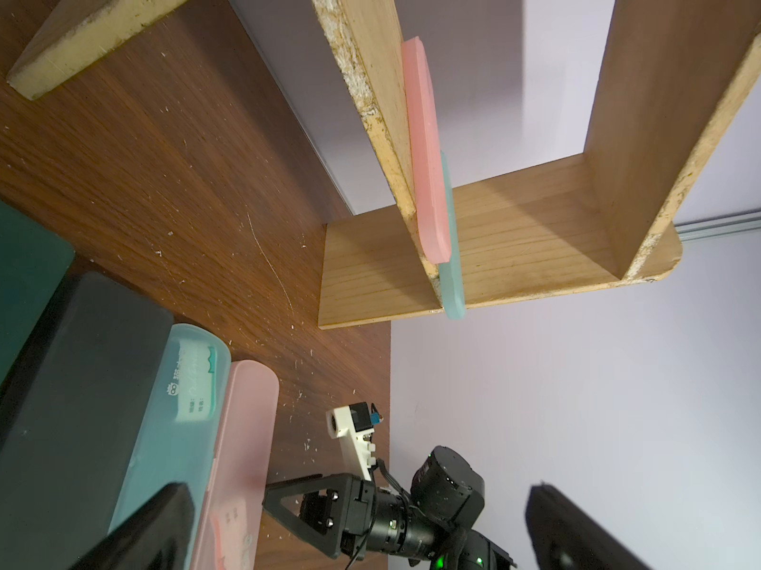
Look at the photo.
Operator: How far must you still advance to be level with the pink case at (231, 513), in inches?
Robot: 5.1
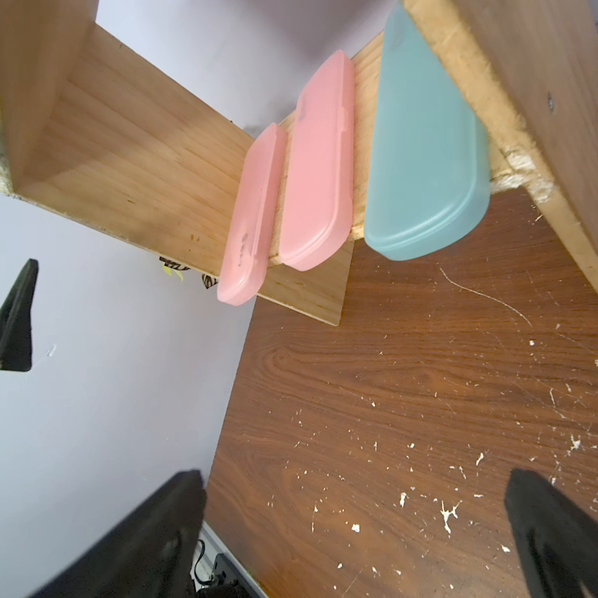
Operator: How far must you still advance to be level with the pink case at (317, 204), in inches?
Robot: 7.9
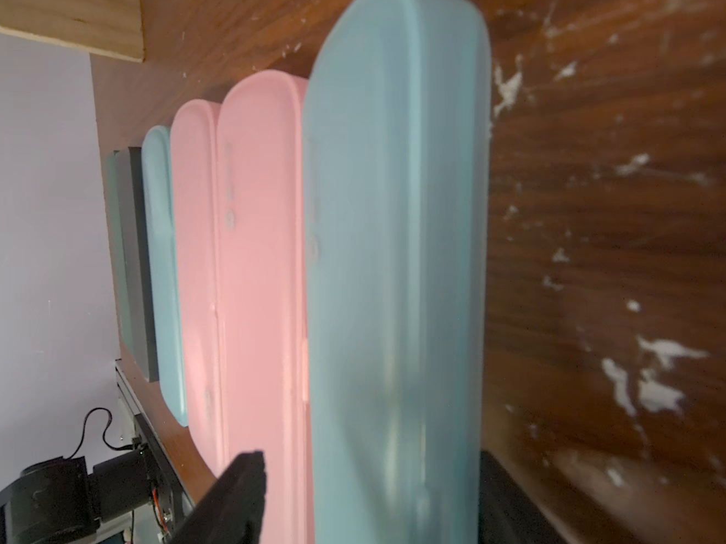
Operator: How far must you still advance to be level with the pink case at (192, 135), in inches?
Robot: 6.3
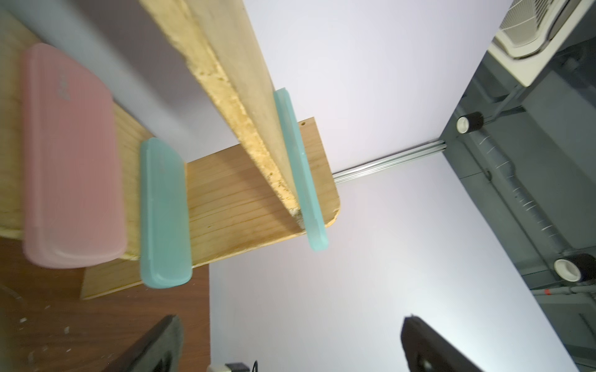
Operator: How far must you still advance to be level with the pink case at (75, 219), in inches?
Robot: 4.2
